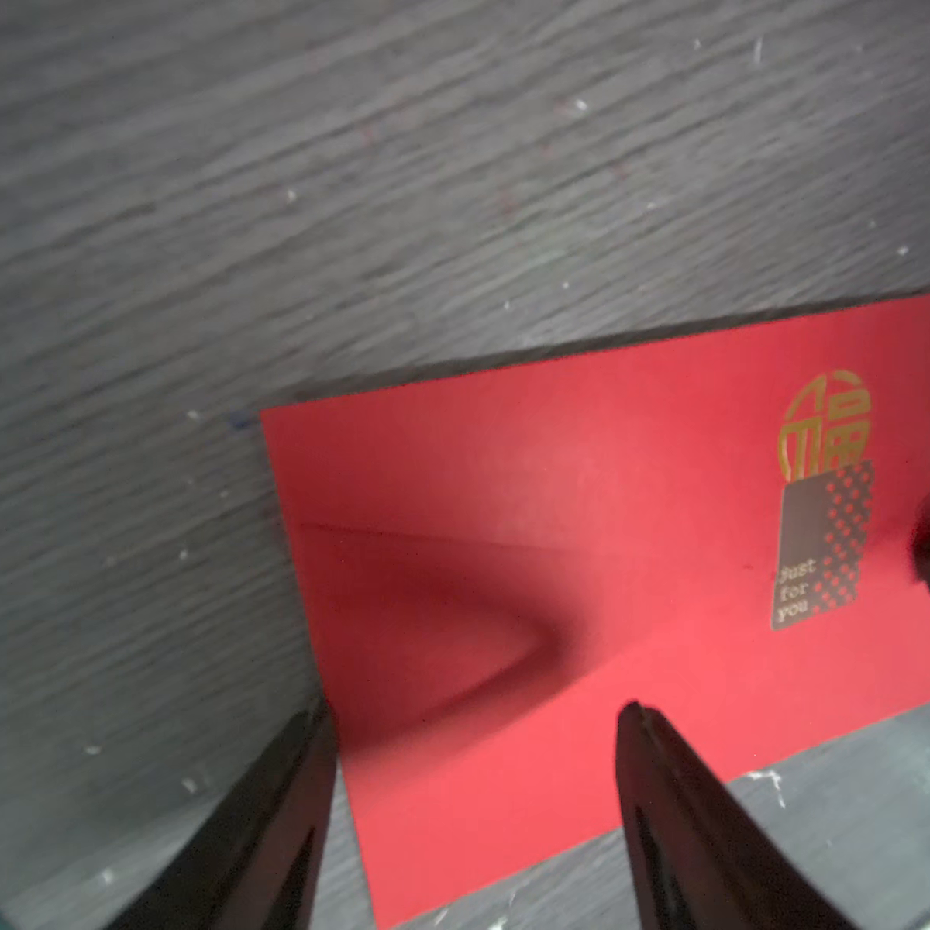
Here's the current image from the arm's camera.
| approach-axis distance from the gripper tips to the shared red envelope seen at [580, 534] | 0.019 metres. |
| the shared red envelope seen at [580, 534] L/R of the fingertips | Right. |
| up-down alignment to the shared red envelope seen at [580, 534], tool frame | Up: 0.030 metres. |
